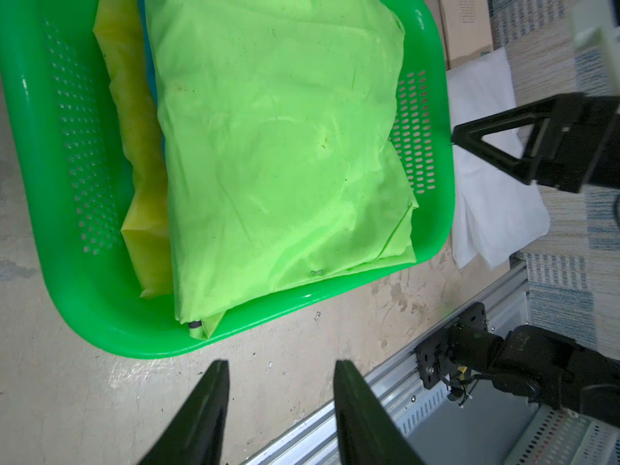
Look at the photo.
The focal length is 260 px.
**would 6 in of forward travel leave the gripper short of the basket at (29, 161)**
No

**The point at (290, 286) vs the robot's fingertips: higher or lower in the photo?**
The point at (290, 286) is higher in the photo.

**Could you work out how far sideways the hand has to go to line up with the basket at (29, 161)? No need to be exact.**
With respect to the gripper tips, the lateral displacement of the basket at (29, 161) is 13 cm left.

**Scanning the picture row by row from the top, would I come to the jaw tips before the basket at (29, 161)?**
No.

